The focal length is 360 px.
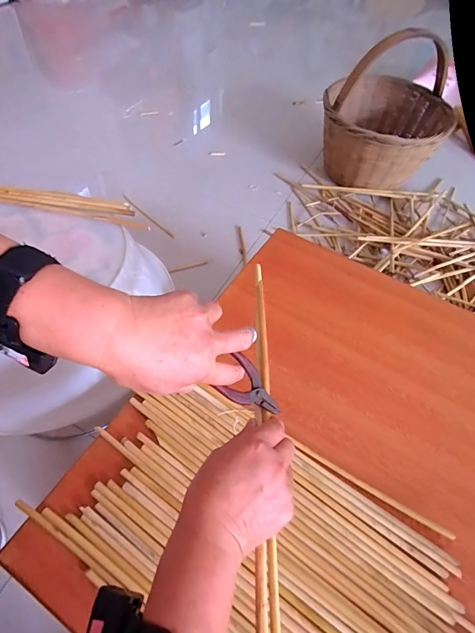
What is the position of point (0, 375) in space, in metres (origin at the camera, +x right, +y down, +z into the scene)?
(-0.338, 0.084, 0.512)

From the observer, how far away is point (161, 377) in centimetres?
28.7

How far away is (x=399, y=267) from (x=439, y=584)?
80.3 centimetres

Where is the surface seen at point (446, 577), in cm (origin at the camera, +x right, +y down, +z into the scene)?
(24.3, 30.4, 41.8)

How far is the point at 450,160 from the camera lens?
143.2cm

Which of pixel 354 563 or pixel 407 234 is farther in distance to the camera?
pixel 407 234

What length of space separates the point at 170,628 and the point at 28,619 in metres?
0.511

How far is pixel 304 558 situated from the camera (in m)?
0.421

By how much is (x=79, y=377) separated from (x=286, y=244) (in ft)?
1.518

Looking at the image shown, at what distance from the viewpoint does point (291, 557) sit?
0.421m

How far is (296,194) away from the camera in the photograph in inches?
50.10

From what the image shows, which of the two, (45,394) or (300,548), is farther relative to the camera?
(45,394)

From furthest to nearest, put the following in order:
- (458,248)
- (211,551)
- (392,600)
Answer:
(458,248) → (392,600) → (211,551)

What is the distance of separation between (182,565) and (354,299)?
0.524 m

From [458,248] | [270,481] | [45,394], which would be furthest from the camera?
[458,248]

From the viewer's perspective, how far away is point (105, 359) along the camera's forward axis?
260mm

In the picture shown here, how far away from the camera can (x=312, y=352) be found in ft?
1.947

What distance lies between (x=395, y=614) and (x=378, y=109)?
5.117 feet

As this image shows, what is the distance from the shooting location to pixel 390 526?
1.459 ft

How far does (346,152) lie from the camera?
118.0cm

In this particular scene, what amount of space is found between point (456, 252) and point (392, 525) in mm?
898

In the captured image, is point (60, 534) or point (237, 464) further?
point (60, 534)

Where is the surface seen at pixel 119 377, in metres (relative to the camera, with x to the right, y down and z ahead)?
(-0.091, 0.047, 0.275)
